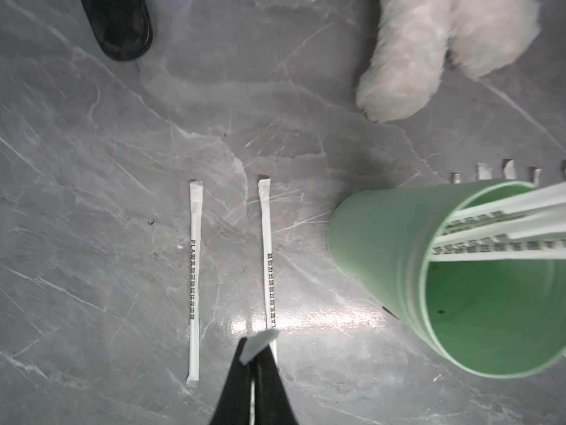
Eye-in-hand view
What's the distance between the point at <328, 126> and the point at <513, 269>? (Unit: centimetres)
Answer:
Around 20.0 cm.
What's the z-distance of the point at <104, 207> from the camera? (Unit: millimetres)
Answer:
Estimated at 259 mm.
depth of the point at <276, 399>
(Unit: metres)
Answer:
Around 0.063 m.
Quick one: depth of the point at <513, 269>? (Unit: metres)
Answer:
0.188 m or so.
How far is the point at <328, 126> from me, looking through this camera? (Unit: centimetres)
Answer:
About 29.0 cm from the camera.
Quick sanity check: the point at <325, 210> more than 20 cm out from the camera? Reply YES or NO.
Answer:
YES
